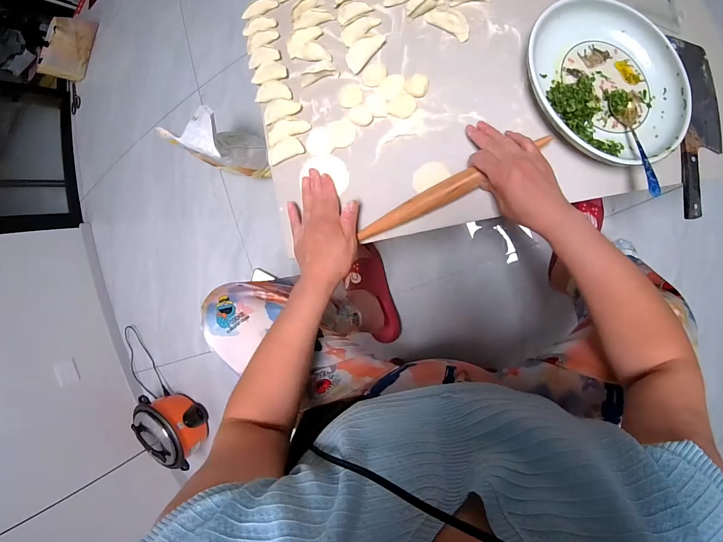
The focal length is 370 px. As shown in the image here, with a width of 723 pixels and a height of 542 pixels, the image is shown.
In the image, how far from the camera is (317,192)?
1.675ft

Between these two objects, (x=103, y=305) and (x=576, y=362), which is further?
(x=103, y=305)

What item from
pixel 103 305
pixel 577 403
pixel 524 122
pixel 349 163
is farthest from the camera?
pixel 103 305

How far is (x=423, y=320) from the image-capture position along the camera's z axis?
866 millimetres

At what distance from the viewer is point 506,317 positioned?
2.664 ft

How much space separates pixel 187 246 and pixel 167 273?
0.152m

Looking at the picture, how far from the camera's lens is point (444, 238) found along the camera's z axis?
84.0 cm

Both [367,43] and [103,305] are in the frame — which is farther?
[103,305]

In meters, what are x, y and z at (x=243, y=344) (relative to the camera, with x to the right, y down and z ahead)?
(-0.156, 0.097, 0.460)

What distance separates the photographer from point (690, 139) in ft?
1.112

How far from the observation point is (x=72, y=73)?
102.8 cm

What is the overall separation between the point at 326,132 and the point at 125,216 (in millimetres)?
1055

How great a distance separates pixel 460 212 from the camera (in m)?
0.466

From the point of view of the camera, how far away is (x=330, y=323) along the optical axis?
0.622 meters

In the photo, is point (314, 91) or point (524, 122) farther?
point (314, 91)

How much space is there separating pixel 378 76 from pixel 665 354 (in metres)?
0.498

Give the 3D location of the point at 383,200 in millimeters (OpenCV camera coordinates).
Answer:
(31, -100, 509)

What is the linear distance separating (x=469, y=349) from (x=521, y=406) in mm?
556

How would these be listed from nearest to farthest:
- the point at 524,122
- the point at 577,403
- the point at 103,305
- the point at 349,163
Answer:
the point at 577,403 < the point at 524,122 < the point at 349,163 < the point at 103,305

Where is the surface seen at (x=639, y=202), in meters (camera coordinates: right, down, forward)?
(0.654, -0.157, 0.662)

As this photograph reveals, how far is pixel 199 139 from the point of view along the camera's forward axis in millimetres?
658

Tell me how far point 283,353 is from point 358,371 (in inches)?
6.50

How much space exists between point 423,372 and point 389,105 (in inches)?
14.57
